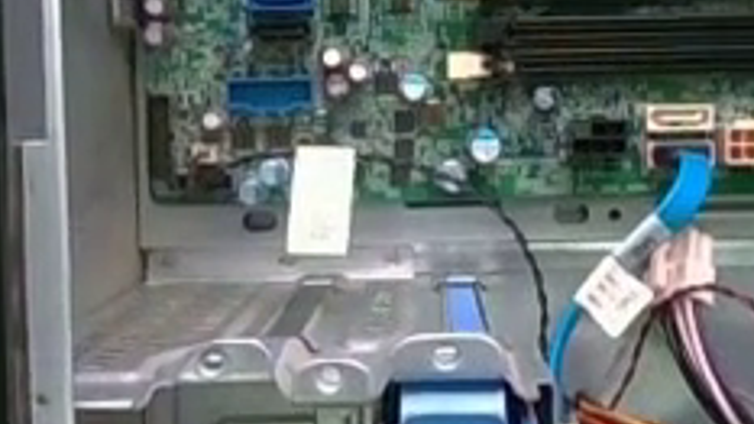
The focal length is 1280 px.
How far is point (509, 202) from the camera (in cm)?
34.2
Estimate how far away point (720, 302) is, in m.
0.348
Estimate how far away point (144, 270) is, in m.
0.343
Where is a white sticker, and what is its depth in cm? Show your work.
Pixel: (325, 169)
Edge pixels: (317, 252), (324, 145)
Size in the image = √((324 − 317)² + (252 − 145)²) = 107 px
True size ≈ 2.4 cm
Depth = focal length × true size ÷ size in the image = 1280 × 2.4 ÷ 107 = 28.7 cm
